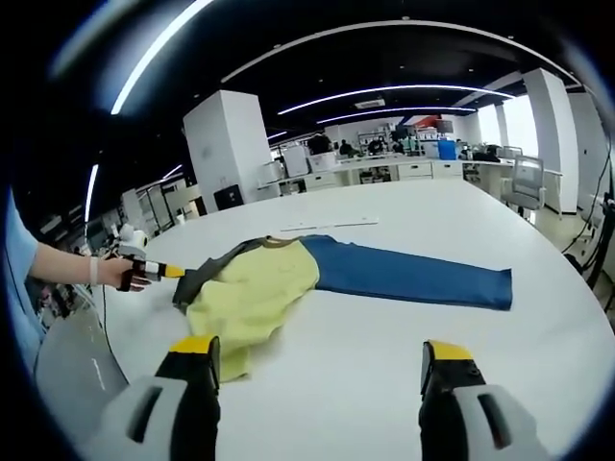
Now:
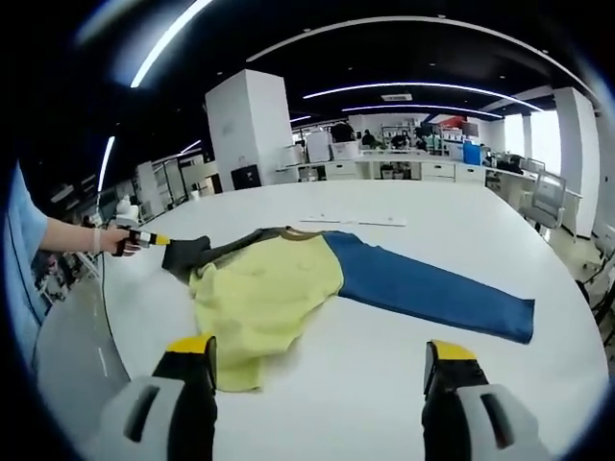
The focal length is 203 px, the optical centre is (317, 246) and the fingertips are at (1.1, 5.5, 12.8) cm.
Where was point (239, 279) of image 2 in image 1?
[226, 285]
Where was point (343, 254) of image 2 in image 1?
[319, 254]
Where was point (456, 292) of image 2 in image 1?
[428, 273]
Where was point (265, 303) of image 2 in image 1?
[249, 302]
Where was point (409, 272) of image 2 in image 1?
[382, 261]
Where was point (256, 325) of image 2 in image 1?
[240, 320]
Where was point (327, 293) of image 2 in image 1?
[304, 288]
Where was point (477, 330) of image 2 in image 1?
[451, 304]
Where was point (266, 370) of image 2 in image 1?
[252, 358]
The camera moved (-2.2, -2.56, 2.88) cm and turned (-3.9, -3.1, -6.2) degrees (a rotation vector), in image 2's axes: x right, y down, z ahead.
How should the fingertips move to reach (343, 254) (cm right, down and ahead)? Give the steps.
Same point in image 1: (319, 254)
Lens distortion: small
With the camera's turn undone = (319, 254) rotated by (3.9, 3.1, 6.2) degrees = (330, 241)
Parallax in x = 330 - 343 = -13 px
Pixels from centre = 330 - 317 = 13 px
Depth = (focal length × move right - pixels from centre × move ahead) / parallax = (203 × (-2.2) - 13 × 2.88) / (-13) = (-446.6 - 37.44) / (-13) = -484.04 / (-13) = 37.2 cm
Right of the camera = (x - centre x) × depth / focal length = (343 - 317) × 37.2 / 203 = 4.8 cm
Down from the camera = (y - centre y) × depth / focal length = (254 - 246) × 37.2 / 203 = 1.5 cm
Offset = (right, down, depth) - fingertips = (4.8, 1.5, 37.2) - (1.1, 5.5, 12.8) = (3.7, -4.0, 24.4) cm
Is that point where the fingertips would close? no
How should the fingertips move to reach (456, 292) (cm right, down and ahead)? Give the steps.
Same point in image 1: (428, 273)
Lens distortion: too large to triangulate
Depth ≈ 24.0 cm
Right of the camera ≈ 20.3 cm
Down from the camera ≈ 6.6 cm
Offset = (right, down, depth) - fingertips = (20.3, 6.6, 24.0) - (1.1, 5.5, 12.8) = (19.2, 1.1, 11.2) cm
Is that point where the fingertips would close? no
